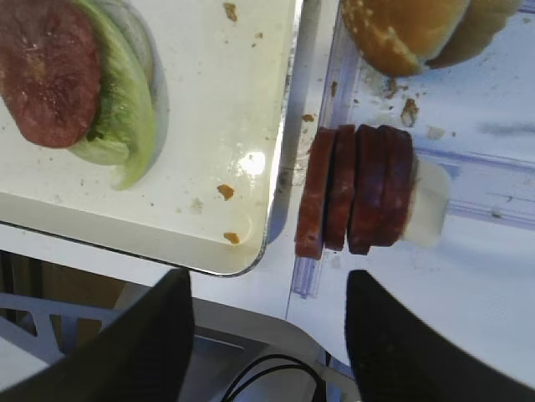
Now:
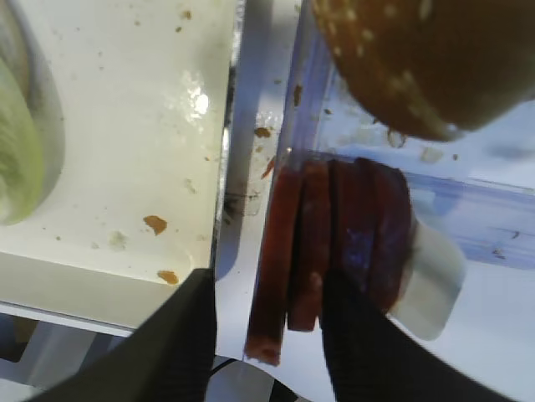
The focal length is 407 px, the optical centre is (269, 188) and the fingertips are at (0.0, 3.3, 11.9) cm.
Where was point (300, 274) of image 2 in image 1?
[334, 185]
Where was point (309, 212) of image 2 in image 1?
[340, 149]
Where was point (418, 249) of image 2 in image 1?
[419, 179]
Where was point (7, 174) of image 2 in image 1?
[129, 145]
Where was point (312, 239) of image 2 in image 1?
[342, 164]
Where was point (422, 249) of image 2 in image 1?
[422, 179]
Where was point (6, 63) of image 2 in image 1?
[140, 66]
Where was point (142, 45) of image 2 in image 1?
[228, 57]
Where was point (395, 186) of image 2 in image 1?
[403, 135]
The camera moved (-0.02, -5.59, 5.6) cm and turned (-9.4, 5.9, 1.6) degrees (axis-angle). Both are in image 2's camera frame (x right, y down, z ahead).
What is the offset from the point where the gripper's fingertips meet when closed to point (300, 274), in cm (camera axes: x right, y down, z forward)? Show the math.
Same point in image 1: (334, 185)
Lens distortion: small
With the camera's turn undone = (334, 185) rotated by (9.4, -5.9, -1.6) degrees = (291, 117)
Shift in y = 117 - 274 = -157 px
Pixels from centre = 117 - 188 = -71 px
Depth = (focal length · move down - pixels from centre · move ahead) / shift = (407 · (-5.59) - (-71) · 5.6) / (-157) = (-2275.13 - (-397.6)) / (-157) = -1877.53 / (-157) = 12.0 cm
Right of the camera = (x - centre x) · depth / focal length = (300 - 269) · 12.0 / 407 = 0.9 cm
Down from the camera = (y - centre y) · depth / focal length = (274 - 188) · 12.0 / 407 = 2.5 cm
Offset = (right, down, depth) - fingertips = (0.9, 2.5, 12.0) - (0.0, 3.3, 11.9) = (0.9, -0.8, 0.1) cm
Would closing now pinch that exact spot? yes
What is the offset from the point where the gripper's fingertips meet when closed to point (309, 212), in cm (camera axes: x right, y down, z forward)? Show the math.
Same point in image 1: (340, 149)
Lens distortion: small
With the camera's turn undone = (340, 149) rotated by (9.4, -5.9, -1.6) degrees = (297, 79)
Shift in y = 79 - 212 = -133 px
Pixels from centre = 79 - 188 = -109 px
Depth = (focal length · move down - pixels from centre · move ahead) / shift = (407 · (-5.59) - (-109) · 5.6) / (-133) = (-2275.13 - (-610.4)) / (-133) = -1664.73 / (-133) = 12.5 cm
Right of the camera = (x - centre x) · depth / focal length = (309 - 269) · 12.5 / 407 = 1.2 cm
Down from the camera = (y - centre y) · depth / focal length = (212 - 188) · 12.5 / 407 = 0.7 cm
Offset = (right, down, depth) - fingertips = (1.2, 0.7, 12.5) - (0.0, 3.3, 11.9) = (1.2, -2.6, 0.6) cm
Would closing now pinch that exact spot? no
